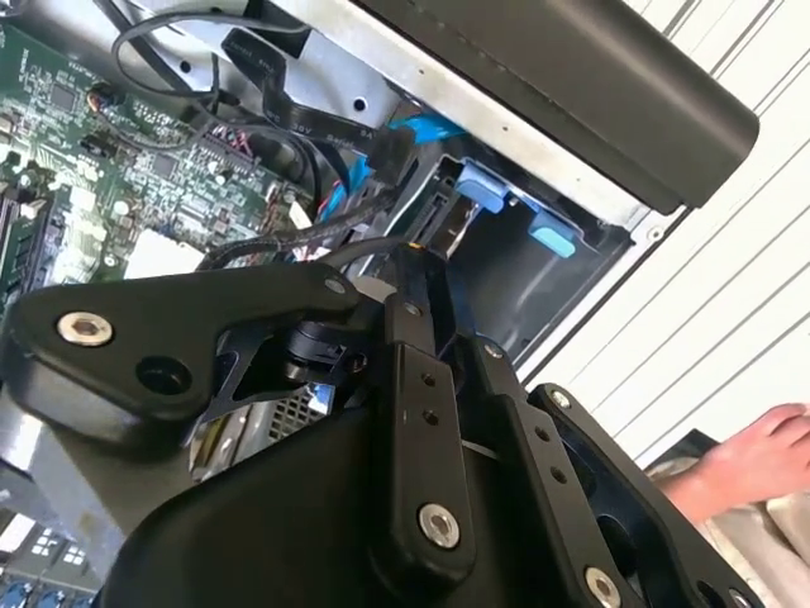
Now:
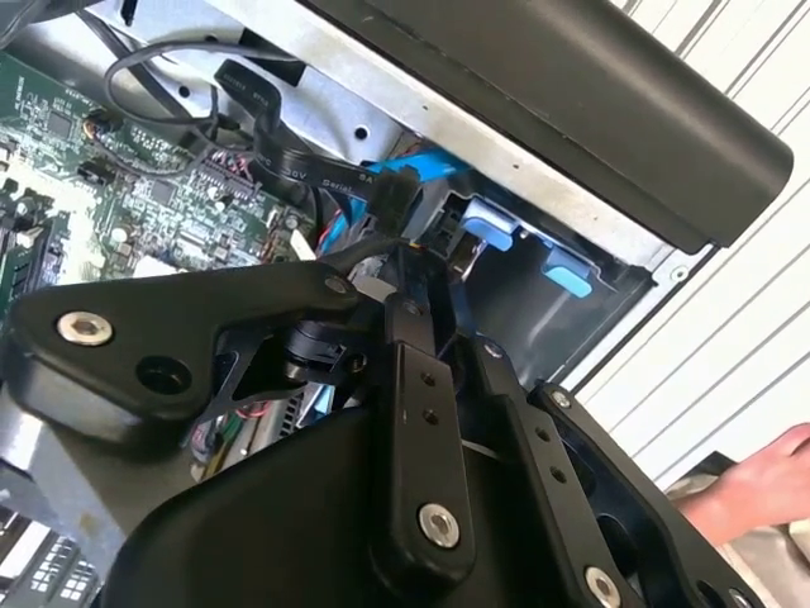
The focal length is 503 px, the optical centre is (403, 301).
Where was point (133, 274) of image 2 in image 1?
[134, 249]
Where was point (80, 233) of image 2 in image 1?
[82, 206]
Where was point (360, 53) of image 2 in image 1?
[362, 19]
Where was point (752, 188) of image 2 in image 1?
[722, 154]
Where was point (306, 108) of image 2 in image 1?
[308, 79]
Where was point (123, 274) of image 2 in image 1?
[124, 248]
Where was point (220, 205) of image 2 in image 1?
[220, 180]
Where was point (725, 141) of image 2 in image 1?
[698, 108]
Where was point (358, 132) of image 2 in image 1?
[357, 103]
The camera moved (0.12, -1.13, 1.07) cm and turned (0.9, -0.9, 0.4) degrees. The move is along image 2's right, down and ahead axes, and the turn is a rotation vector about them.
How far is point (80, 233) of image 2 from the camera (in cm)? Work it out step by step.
Match in image 1: (82, 206)
Lens distortion: small
Without the rotation = (82, 206) rotated by (-0.9, 0.9, -0.4) degrees = (93, 217)
Shift in y = 217 - 233 = -16 px
Pixels from centre = 217 - 301 = -84 px
Depth = (focal length * move down - pixels from centre * move ahead) / shift = (503 * (-1.13) - (-84) * 1.07) / (-16) = (-568.39 - (-89.88)) / (-16) = -478.51 / (-16) = 29.9 cm
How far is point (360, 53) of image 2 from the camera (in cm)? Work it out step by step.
Match in image 1: (362, 19)
Lens distortion: small
Without the rotation = (362, 19) rotated by (-0.9, 0.9, -0.4) degrees = (368, 30)
Shift in y = 30 - 53 = -23 px
Pixels from centre = 30 - 301 = -271 px
Depth = (focal length * move down - pixels from centre * move ahead) / shift = (503 * (-1.13) - (-271) * 1.07) / (-23) = (-568.39 - (-289.97)) / (-23) = -278.42 / (-23) = 12.1 cm
